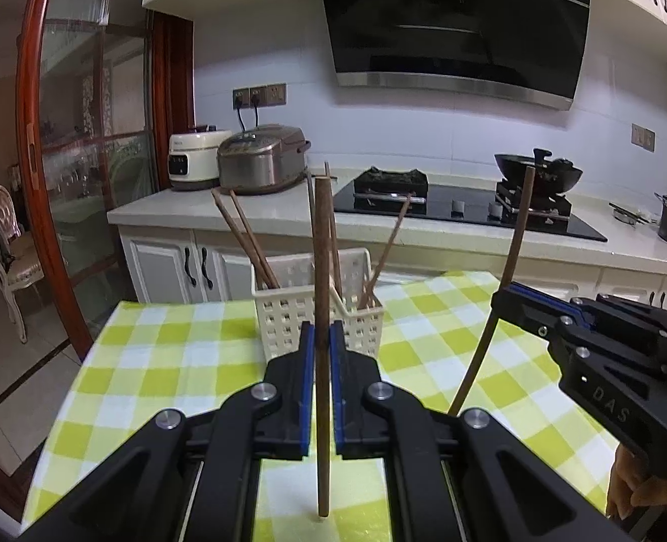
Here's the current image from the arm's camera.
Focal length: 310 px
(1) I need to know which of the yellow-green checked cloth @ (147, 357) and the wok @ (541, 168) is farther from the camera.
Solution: wok
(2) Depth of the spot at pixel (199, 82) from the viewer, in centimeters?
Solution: 116.5
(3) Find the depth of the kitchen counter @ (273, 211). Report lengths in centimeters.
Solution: 78.0
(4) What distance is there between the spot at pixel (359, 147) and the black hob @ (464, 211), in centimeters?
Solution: 57.3
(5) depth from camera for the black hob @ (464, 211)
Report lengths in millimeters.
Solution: 750
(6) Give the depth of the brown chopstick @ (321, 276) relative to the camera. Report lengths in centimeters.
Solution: 12.0
